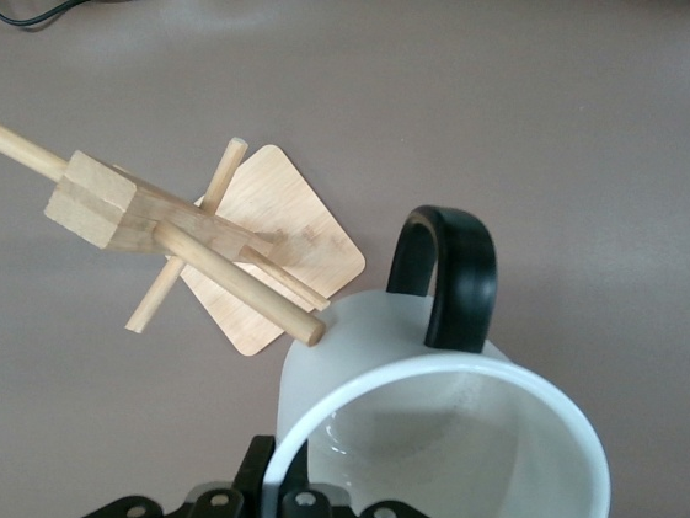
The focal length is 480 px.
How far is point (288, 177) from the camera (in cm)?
48.0
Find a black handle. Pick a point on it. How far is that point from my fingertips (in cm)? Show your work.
Where the fingertips would meet: at (276, 480), depth ≈ 16.4 cm
Black handle: at (448, 239), depth ≈ 12.1 cm
Forward = object depth - fingertip depth = 12.1 - 16.4 = -4.3 cm
Right of the fingertips ≈ 4.6 cm
Down from the fingertips ≈ -7.8 cm
Total distance = √(forward² + right² + down²) = √((-4.3)² + 4.6² + (-7.8)²) = 10.0 cm
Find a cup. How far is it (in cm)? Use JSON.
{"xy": [413, 412], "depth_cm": 20.4}
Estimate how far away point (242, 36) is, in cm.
48.5
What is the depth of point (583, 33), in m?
0.463
